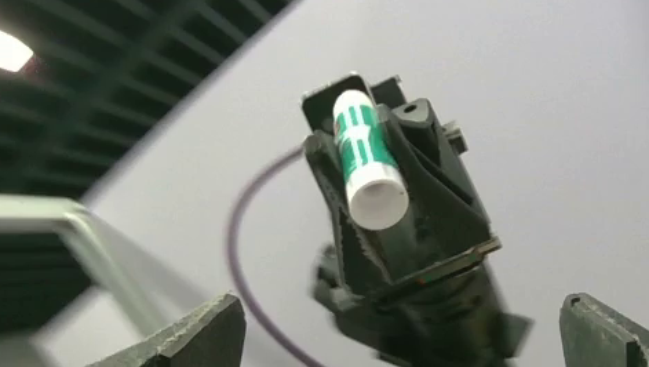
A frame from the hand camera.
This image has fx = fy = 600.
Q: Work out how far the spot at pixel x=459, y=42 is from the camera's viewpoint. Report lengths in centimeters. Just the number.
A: 78.0
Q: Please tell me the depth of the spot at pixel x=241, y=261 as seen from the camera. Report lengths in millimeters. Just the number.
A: 866
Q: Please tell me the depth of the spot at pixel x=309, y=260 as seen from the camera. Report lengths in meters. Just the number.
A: 0.830
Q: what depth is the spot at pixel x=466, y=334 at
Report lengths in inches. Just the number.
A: 13.2
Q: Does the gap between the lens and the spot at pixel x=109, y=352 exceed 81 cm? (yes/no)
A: yes
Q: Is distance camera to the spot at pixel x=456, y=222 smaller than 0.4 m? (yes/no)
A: yes
